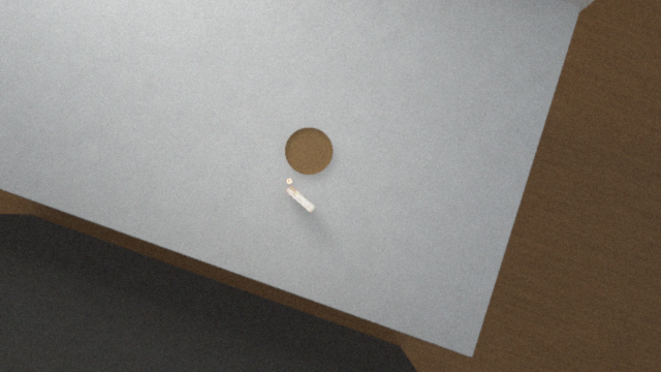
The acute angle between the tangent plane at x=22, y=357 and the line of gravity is 0 degrees.
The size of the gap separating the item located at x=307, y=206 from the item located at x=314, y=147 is 47 millimetres.
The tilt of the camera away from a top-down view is 5 degrees.
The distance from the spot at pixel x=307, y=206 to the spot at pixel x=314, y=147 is 193 millimetres.
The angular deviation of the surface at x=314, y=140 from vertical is 90 degrees.
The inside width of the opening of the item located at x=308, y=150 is 142 millimetres.
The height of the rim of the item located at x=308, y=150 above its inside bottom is 9 millimetres.
